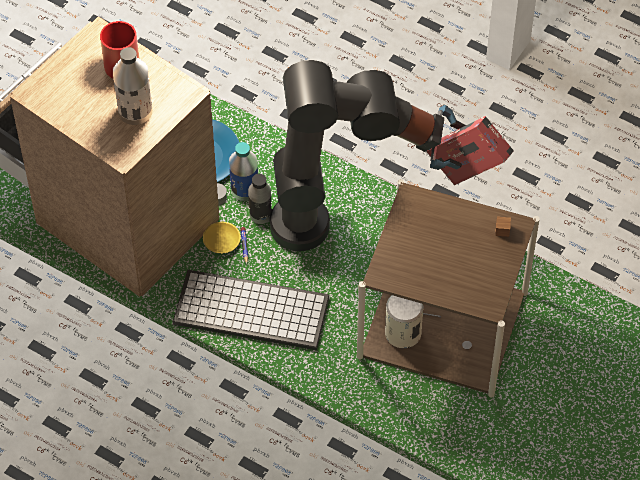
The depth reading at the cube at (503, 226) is 4.0m.
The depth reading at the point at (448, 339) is 4.2m.
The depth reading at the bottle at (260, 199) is 4.3m.
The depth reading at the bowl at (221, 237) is 4.4m.
